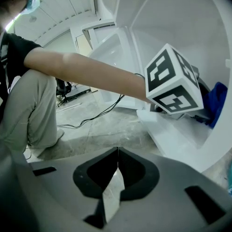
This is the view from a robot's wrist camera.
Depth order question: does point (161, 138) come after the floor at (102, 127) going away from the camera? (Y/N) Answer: N.
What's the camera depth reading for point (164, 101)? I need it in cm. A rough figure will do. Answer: From where the picture was taken, point (164, 101) is about 9 cm away.
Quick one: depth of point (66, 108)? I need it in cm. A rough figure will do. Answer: Point (66, 108) appears at a camera distance of 113 cm.
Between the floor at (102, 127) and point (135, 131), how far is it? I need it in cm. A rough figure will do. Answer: In the real scene, point (135, 131) and the floor at (102, 127) are separated by 18 cm, point to point.
